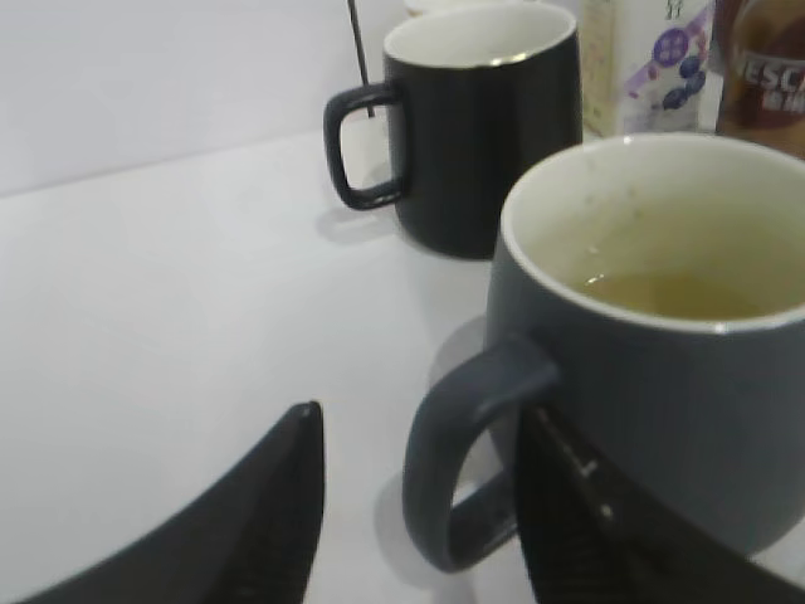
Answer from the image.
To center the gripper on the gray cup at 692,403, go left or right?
For the gray cup at 692,403, it's right.
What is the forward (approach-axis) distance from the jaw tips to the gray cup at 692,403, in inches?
About 0.2 in.
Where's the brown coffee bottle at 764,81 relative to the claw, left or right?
Right, I think.
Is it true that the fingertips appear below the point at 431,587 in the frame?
No.
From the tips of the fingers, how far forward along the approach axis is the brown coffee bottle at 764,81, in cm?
17.0 cm forward.
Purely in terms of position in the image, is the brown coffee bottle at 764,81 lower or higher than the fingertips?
In the image, the brown coffee bottle at 764,81 appears higher than the fingertips.
